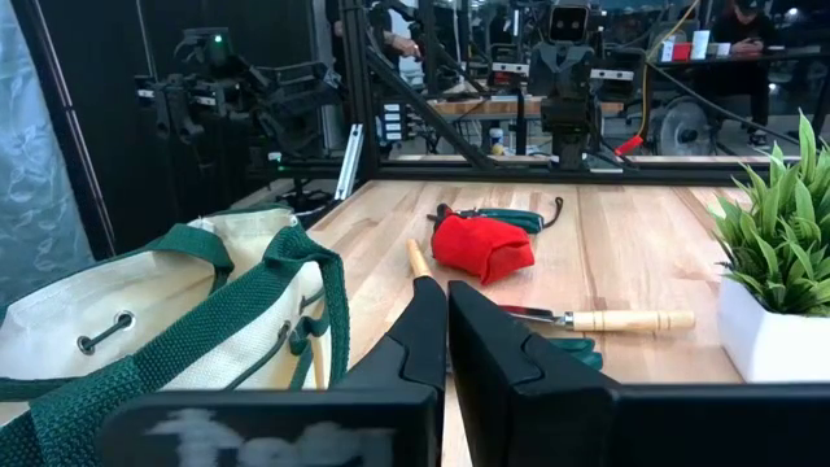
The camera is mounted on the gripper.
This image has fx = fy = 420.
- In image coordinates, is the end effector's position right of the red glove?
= No
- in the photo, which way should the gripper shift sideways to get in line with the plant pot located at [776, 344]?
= right
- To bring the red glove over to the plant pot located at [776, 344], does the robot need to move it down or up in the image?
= down
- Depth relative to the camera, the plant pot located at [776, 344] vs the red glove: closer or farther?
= closer
